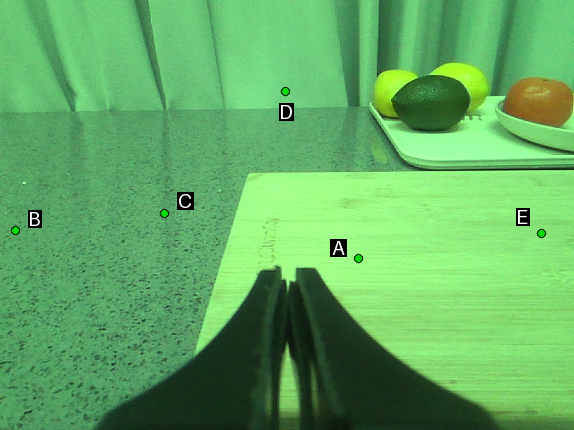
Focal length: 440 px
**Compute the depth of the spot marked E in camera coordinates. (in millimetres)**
277 mm, roughly.

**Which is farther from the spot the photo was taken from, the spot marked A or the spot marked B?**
Looks like the spot marked B.

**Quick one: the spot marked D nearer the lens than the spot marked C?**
no

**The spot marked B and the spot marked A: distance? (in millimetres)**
Approximately 255 mm.

